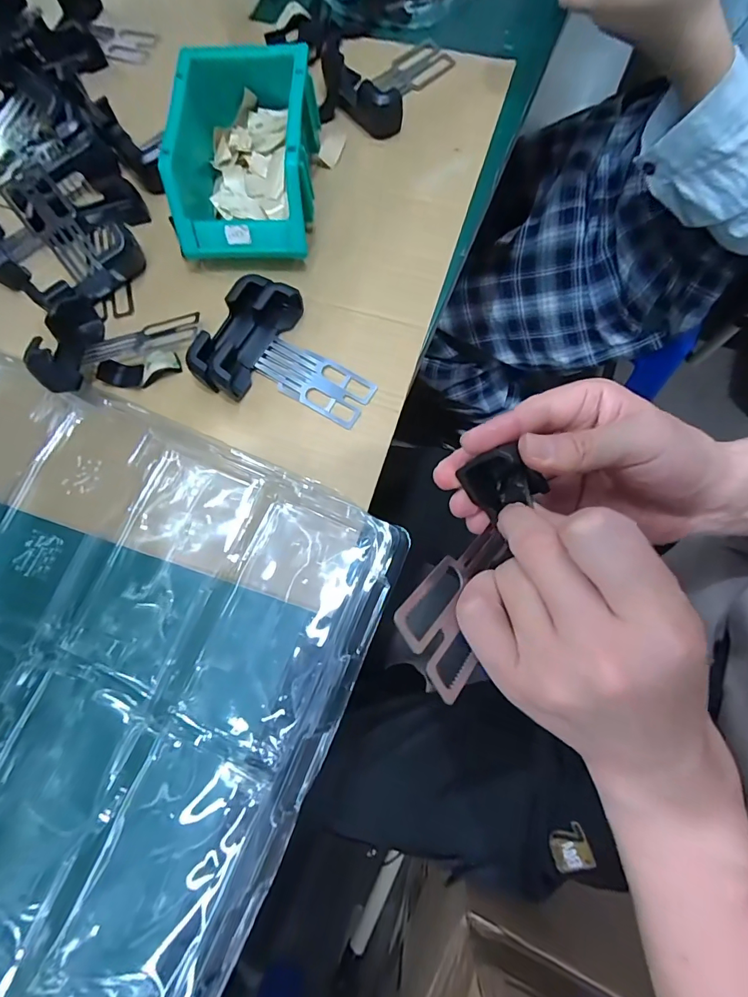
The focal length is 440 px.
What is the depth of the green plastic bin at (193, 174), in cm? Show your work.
Opposite edges: (239, 46), (239, 260)
True span ≈ 18.1 cm
Span in pixels = 260 - 46 = 214 px
Distance from the camera = focal length · true span / span in pixels = 440 · 18.1 / 214 = 37.2 cm
